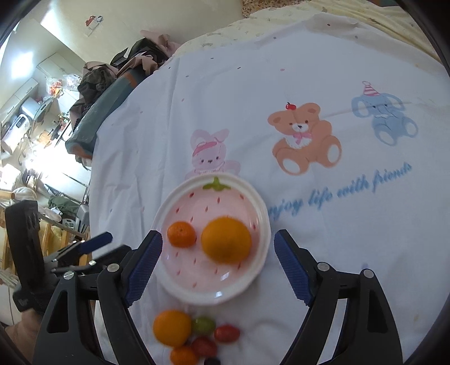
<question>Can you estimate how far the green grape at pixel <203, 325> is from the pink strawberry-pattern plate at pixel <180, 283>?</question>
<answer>~73 millimeters</answer>
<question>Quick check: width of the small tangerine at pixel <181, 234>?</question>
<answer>~46 millimeters</answer>
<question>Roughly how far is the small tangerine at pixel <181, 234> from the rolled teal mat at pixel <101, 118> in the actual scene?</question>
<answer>~502 millimeters</answer>
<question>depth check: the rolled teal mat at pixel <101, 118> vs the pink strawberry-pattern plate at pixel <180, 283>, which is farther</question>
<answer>the rolled teal mat</answer>
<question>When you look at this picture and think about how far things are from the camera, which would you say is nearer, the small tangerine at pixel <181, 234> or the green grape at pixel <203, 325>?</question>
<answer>the green grape</answer>
